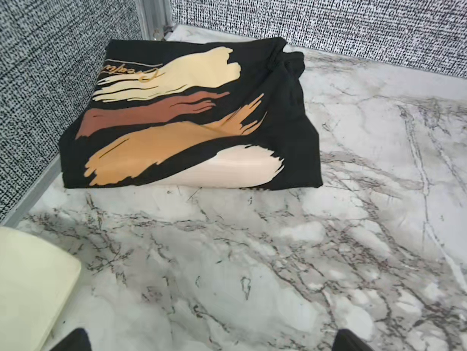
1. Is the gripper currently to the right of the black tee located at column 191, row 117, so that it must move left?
yep
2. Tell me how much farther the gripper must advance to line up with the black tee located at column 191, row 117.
23.0 centimetres
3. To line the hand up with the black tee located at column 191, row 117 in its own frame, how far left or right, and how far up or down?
1.9 centimetres to the left and 3.2 centimetres up
